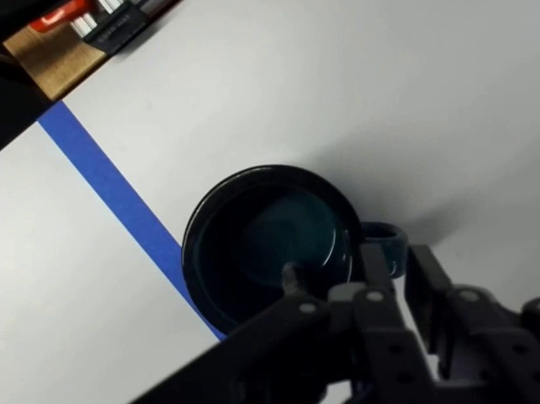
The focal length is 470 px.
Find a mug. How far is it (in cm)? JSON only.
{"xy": [273, 218], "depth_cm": 30.8}
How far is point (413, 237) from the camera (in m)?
0.353
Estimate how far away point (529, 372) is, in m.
0.091
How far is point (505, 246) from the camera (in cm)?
35.5
